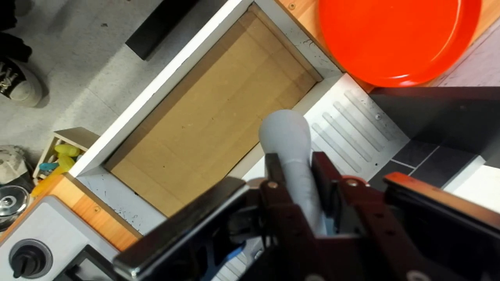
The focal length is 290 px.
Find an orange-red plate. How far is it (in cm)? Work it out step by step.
Pixel: (398, 40)
Opposite edges: (326, 43), (469, 43)
Apparent size = 469 − 326 = 143 px
Physical size ≈ 15.9 cm
Depth = focal length × physical size ÷ apparent size = 290 × 15.9 ÷ 143 = 32.2 cm
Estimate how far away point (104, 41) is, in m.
0.87
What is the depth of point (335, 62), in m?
0.35
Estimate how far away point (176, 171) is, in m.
0.44
